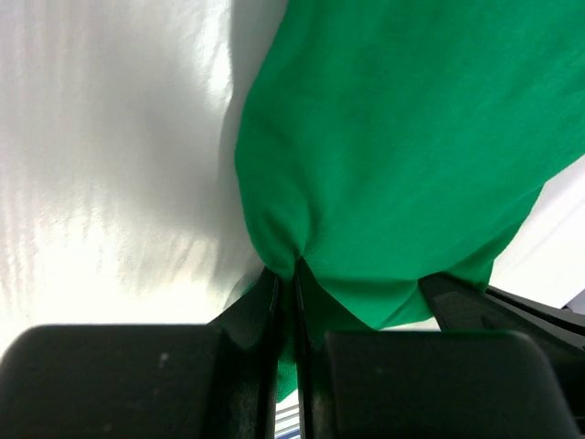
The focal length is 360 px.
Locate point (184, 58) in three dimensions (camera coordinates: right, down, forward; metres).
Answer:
(-0.025, -0.038, 0.083)

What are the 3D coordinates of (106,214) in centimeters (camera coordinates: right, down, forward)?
(-5.3, -0.2, 10.2)

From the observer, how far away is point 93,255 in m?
0.109

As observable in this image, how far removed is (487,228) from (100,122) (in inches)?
7.02

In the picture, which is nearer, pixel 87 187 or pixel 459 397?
pixel 459 397

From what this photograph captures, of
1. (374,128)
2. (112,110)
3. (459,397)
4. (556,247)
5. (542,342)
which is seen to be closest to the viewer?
(459,397)

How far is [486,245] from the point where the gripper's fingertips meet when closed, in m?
0.116

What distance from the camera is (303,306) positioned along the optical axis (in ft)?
0.303

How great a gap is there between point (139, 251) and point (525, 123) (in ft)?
0.525

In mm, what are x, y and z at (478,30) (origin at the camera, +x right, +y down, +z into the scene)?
(59, -61, 113)

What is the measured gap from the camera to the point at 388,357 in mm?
33

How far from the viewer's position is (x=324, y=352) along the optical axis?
1.60 inches

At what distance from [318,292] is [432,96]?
3.04 inches

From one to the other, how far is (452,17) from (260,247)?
9.3cm

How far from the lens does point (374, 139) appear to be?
0.403ft

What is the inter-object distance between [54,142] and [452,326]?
19.7 cm

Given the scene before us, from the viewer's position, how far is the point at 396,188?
5.59 inches

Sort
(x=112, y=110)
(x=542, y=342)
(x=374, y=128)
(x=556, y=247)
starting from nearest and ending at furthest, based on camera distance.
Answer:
(x=112, y=110) < (x=374, y=128) < (x=542, y=342) < (x=556, y=247)

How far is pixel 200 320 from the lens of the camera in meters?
0.156

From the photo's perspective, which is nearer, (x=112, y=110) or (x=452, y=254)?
(x=112, y=110)

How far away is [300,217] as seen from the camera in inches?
5.03

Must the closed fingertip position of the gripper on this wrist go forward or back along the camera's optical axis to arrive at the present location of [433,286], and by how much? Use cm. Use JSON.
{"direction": "forward", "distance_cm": 4.7}

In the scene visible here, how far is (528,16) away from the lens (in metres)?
0.117

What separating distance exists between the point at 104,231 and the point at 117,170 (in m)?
0.022

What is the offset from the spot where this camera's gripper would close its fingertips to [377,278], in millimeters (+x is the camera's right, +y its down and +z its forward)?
(45, 10, 26)

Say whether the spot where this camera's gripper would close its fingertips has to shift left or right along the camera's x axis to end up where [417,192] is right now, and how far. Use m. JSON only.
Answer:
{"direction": "right", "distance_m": 0.055}

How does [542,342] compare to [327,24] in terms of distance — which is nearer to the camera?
[327,24]
